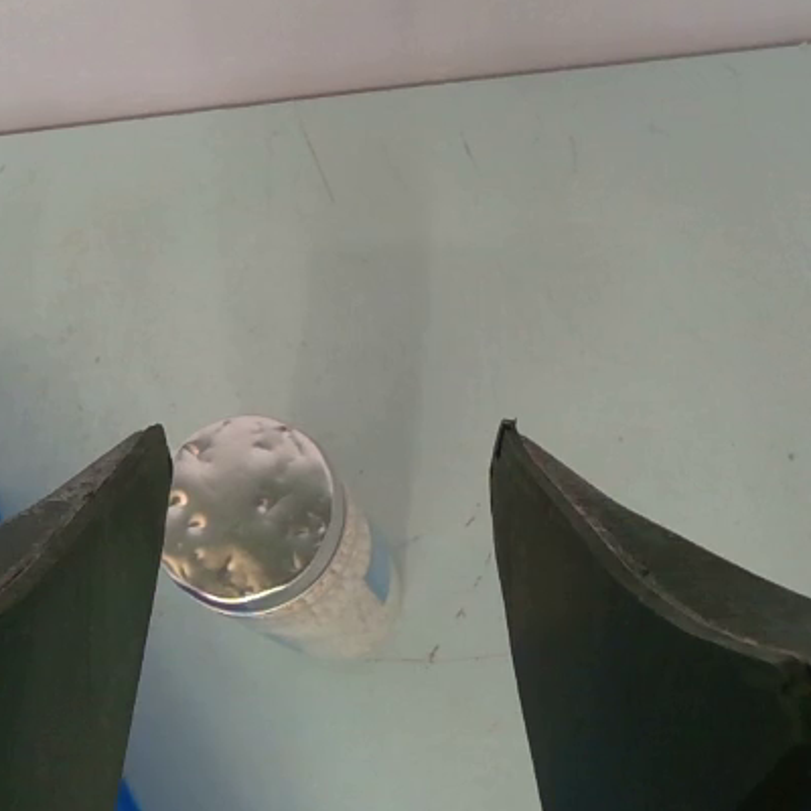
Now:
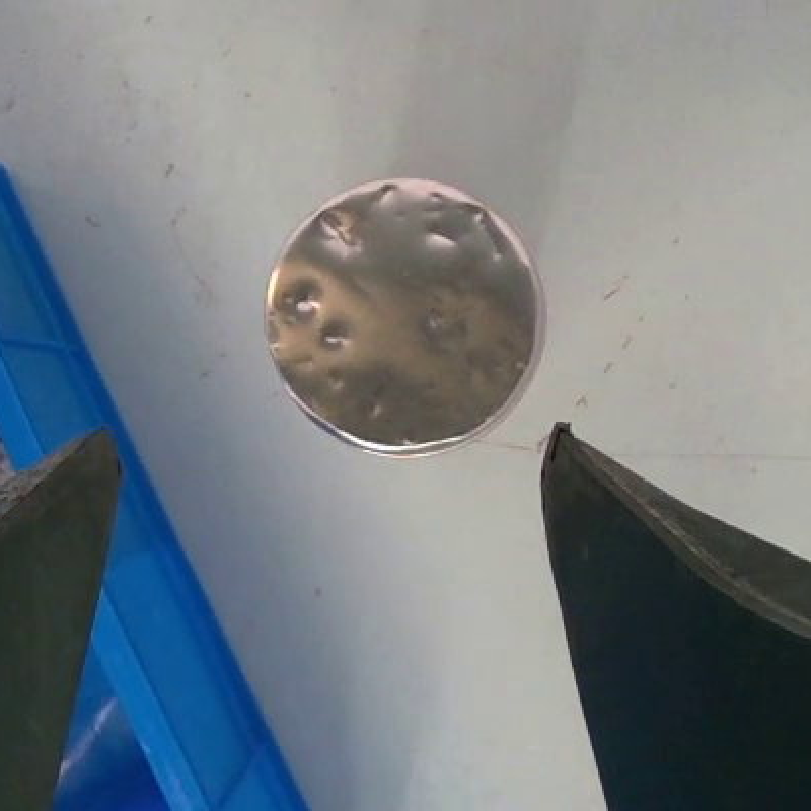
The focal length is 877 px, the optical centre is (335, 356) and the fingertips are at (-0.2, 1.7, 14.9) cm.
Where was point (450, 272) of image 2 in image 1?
[270, 472]
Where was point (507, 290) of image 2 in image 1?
[309, 480]
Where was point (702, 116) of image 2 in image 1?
[517, 378]
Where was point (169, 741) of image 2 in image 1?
out of view
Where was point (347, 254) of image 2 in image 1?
[202, 468]
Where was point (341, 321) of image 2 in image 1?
[199, 514]
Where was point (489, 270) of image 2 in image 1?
[296, 468]
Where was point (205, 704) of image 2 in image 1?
out of view
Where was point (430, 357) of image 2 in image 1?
[260, 531]
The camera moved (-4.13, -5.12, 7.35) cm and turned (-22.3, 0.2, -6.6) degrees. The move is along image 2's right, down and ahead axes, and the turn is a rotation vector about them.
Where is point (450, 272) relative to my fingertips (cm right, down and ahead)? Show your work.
Same point in image 1: (270, 472)
Lens distortion: small
Without the rotation = (270, 472) rotated by (22.3, -0.2, 6.6) degrees = (272, 117)
Shift in x = 272 - 450 = -178 px
Pixels from centre = 272 - 335 = -63 px
Depth = (focal length * move right - pixels from centre * move ahead) / shift = (877 * (-4.13) - (-63) * 7.35) / (-178) = (-3622.01 - (-463.05)) / (-178) = -3158.96 / (-178) = 17.7 cm
Right of the camera = (x - centre x) * depth / focal length = (450 - 335) * 17.7 / 877 = 2.3 cm
Down from the camera = (y - centre y) * depth / focal length = (272 - 356) * 17.7 / 877 = -1.7 cm
Offset = (right, down, depth) - fingertips = (2.3, -1.7, 17.7) - (-0.2, 1.7, 14.9) = (2.5, -3.4, 2.8) cm
Would the fingertips close on that exact spot? no
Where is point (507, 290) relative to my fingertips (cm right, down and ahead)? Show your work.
Same point in image 1: (309, 480)
Lens distortion: small
Without the rotation = (309, 480) rotated by (22.3, -0.2, 6.6) degrees = (311, 130)
Shift in x = 311 - 507 = -196 px
Pixels from centre = 311 - 335 = -24 px
Depth = (focal length * move right - pixels from centre * move ahead) / shift = (877 * (-4.13) - (-24) * 7.35) / (-196) = (-3622.01 - (-176.4)) / (-196) = -3445.61 / (-196) = 17.6 cm
Right of the camera = (x - centre x) * depth / focal length = (507 - 335) * 17.6 / 877 = 3.5 cm
Down from the camera = (y - centre y) * depth / focal length = (290 - 356) * 17.6 / 877 = -1.3 cm
Offset = (right, down, depth) - fingertips = (3.5, -1.3, 17.6) - (-0.2, 1.7, 14.9) = (3.7, -3.0, 2.7) cm
Would the fingertips close on that exact spot? no
